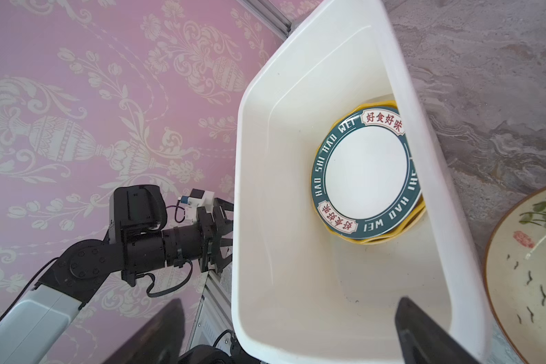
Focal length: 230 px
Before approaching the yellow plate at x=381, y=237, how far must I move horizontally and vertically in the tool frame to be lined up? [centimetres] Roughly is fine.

Move the gripper 12 cm right and 11 cm down.

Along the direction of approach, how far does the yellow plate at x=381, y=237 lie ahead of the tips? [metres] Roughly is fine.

The yellow plate at x=381, y=237: 0.17 m.

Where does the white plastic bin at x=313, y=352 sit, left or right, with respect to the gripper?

Right, as far as I can tell.

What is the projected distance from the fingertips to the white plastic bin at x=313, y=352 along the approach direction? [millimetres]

About 39 mm.

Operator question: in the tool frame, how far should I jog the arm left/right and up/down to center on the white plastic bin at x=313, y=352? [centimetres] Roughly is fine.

You'd move 2 cm right and 10 cm down.

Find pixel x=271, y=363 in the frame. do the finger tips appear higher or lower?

In the frame, the finger tips appear higher than pixel x=271, y=363.

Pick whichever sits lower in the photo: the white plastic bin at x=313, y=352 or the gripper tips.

In the photo, the white plastic bin at x=313, y=352 appears lower than the gripper tips.

